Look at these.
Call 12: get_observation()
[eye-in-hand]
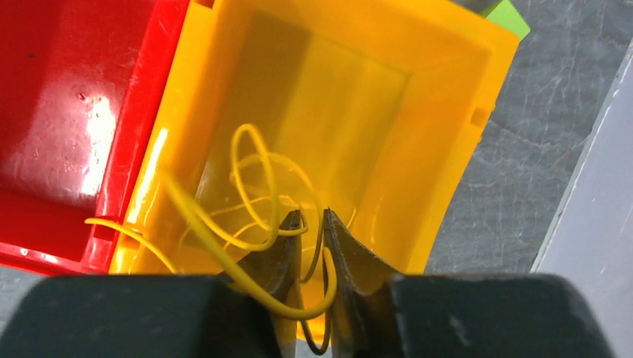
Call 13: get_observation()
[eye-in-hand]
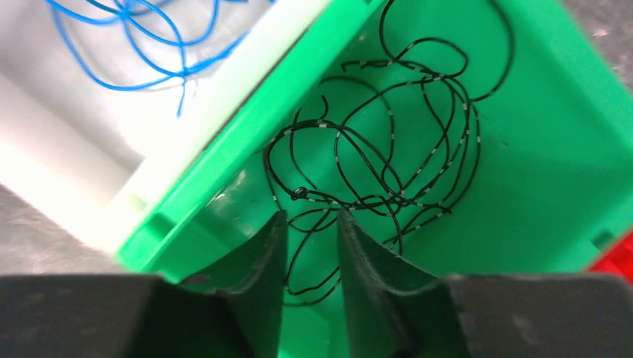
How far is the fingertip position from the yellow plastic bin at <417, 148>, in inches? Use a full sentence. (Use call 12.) From the end effector fingertips to the yellow plastic bin at <417, 148> it is 2.4 inches.
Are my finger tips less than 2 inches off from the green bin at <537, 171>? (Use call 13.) No
